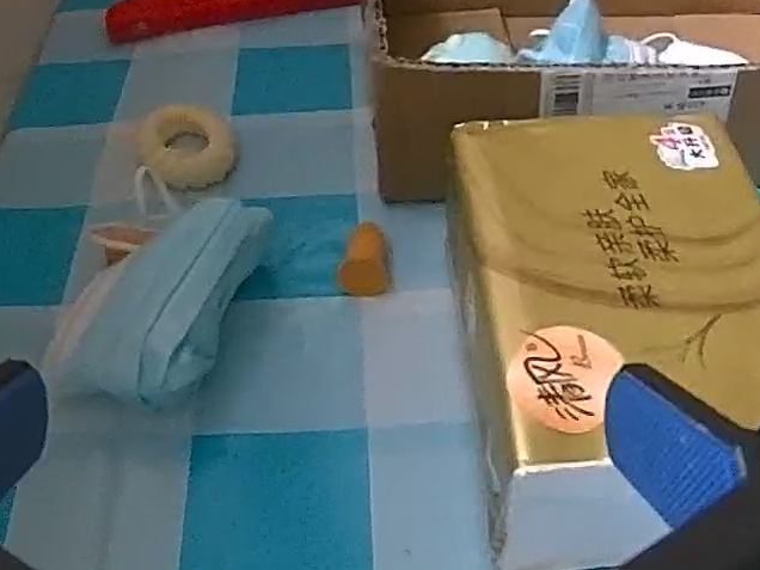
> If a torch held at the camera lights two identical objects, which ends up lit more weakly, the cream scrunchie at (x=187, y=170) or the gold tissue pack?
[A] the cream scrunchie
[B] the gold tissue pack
A
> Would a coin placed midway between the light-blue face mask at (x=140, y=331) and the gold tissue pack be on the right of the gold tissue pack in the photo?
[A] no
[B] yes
A
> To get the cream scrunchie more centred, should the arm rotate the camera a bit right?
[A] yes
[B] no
B
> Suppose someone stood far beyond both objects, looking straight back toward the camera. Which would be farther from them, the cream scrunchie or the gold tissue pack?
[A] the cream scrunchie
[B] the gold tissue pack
B
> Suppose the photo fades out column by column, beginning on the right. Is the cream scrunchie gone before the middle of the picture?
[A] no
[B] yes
A
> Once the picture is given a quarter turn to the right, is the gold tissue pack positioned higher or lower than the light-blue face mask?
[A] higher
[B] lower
B
